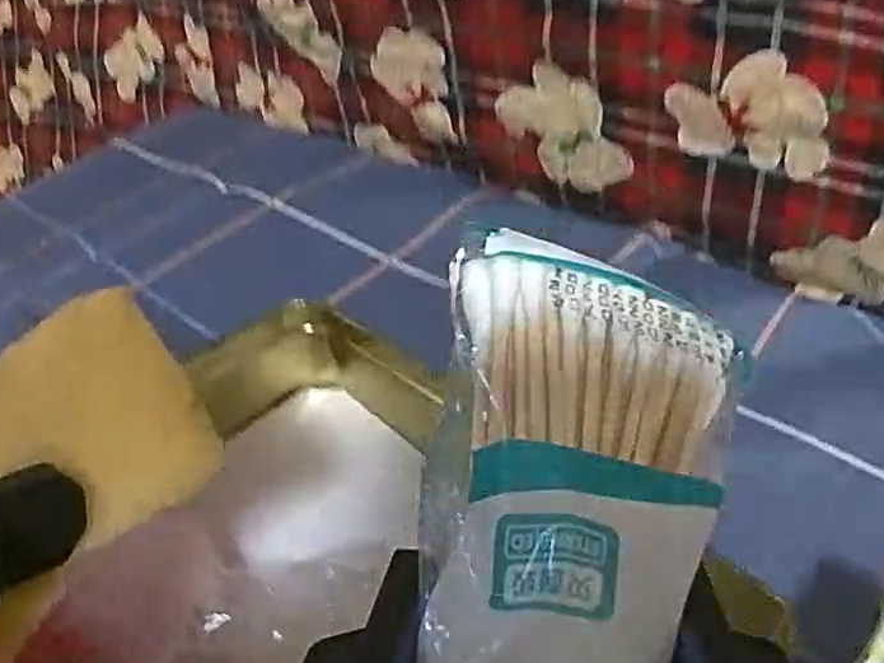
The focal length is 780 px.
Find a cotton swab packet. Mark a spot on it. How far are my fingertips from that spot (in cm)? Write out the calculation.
Where the fingertips would meet: pixel (546, 586), depth ≈ 12.9 cm
Cotton swab packet: pixel (569, 503), depth ≈ 10.3 cm
Ahead = object depth − fingertip depth = 10.3 − 12.9 = -2.6 cm
Right of the fingertips ≈ 0.3 cm
Down from the fingertips ≈ -1.9 cm
Total distance = √(ahead² + right² + down²) = √((-2.6)² + 0.3² + (-1.9)²) = 3.2 cm
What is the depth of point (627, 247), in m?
0.391
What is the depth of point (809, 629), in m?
0.233
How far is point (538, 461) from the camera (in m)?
0.108
